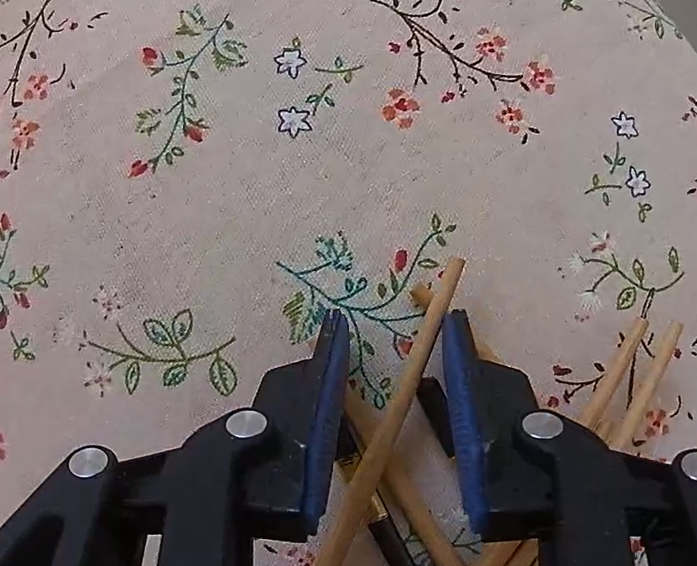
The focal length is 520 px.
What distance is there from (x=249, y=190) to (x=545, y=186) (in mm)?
83

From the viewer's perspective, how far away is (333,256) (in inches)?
5.34

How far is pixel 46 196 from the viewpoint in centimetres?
13.3

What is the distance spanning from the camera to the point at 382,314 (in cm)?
13.5

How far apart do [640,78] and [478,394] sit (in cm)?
12.5

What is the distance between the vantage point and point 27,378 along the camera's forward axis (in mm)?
130

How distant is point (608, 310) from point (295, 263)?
9.0cm

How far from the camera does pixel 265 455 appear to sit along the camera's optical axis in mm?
81

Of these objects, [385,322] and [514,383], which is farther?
[385,322]

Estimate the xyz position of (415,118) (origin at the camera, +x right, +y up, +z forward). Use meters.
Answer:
(0.018, 0.045, 0.138)

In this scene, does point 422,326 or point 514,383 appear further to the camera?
point 422,326

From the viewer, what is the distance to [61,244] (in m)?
0.132

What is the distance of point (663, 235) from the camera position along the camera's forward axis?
0.140 m

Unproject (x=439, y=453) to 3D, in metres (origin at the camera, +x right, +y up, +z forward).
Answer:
(0.023, -0.046, 0.134)

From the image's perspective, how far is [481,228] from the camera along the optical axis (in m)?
0.138

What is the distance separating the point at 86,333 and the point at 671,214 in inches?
6.99

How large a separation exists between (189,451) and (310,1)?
0.418 feet

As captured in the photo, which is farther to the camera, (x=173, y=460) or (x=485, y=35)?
(x=485, y=35)

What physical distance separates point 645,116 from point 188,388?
0.524 feet

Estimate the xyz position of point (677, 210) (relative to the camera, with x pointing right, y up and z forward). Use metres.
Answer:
(0.104, 0.020, 0.141)

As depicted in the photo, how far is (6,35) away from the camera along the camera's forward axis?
0.134 m
